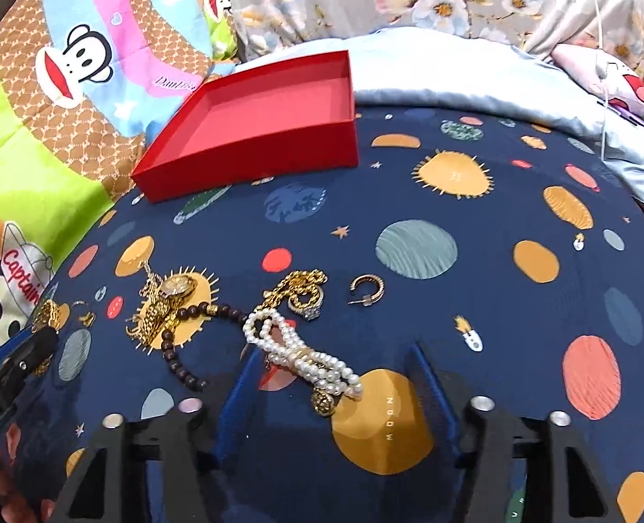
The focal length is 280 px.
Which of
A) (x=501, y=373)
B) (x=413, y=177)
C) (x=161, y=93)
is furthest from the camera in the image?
(x=161, y=93)

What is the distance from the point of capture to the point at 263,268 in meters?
0.178

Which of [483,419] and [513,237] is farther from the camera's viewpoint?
[513,237]

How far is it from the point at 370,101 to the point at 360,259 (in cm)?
30.0

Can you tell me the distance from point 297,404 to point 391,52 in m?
0.887

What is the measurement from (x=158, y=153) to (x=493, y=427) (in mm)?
388

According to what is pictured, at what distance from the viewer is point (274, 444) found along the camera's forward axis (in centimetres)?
10.4

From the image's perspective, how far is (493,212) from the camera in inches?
6.96

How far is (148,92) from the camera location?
0.447 m

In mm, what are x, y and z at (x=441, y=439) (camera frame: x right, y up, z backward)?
(35, -52, -66)

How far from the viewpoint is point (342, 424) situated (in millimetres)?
107

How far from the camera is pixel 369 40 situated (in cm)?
80.5

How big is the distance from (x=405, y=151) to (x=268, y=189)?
135 millimetres

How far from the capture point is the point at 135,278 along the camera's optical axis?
0.198 m

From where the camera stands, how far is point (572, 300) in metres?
0.118

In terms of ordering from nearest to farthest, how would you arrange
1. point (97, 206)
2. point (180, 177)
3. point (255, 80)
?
point (180, 177), point (97, 206), point (255, 80)

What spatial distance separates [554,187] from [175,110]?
0.589m

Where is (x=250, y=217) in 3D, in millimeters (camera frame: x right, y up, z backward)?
(-56, 35, -217)

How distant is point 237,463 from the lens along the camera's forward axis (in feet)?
0.325

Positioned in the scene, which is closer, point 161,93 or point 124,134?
point 124,134

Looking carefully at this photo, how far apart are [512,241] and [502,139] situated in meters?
0.188

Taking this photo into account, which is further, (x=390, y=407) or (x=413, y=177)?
(x=413, y=177)

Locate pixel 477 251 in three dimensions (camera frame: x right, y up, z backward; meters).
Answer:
(0.095, 0.007, -0.156)
